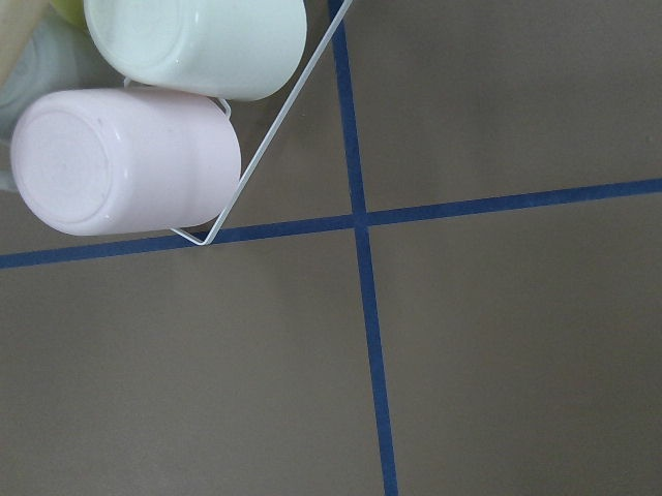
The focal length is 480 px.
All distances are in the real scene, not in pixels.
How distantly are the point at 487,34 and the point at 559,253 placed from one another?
16.1cm

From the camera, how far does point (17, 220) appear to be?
353 millimetres

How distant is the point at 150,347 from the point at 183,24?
24.3 centimetres

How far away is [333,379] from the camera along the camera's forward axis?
349mm

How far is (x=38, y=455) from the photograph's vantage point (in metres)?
0.361

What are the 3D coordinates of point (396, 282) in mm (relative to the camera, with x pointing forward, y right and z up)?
(344, 47, -23)

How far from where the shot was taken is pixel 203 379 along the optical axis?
1.157 feet

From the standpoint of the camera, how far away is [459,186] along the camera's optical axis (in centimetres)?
33.9

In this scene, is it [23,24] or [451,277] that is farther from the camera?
[451,277]

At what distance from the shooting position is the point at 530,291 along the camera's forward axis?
34.1cm

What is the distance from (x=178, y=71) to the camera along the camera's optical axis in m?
0.196

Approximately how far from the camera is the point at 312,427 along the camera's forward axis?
13.84 inches

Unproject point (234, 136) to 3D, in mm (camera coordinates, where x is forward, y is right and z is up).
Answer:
(252, -51, 60)

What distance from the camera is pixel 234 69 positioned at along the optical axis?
217 mm

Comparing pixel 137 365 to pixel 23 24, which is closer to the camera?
pixel 23 24

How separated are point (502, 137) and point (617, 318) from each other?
15.2cm

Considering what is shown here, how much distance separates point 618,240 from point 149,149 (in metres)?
0.311

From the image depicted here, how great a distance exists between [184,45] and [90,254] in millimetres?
218

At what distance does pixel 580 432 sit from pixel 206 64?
34.2 centimetres

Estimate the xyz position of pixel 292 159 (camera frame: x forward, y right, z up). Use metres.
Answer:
(0.343, -0.028, 0.065)
